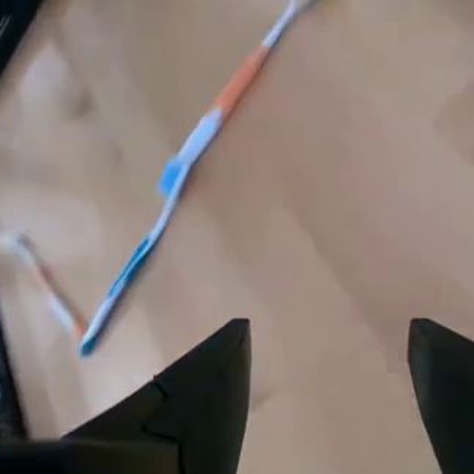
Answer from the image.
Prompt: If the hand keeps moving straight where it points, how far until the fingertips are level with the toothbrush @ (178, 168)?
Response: ~244 mm

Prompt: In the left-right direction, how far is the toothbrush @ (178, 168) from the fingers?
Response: left: 92 mm

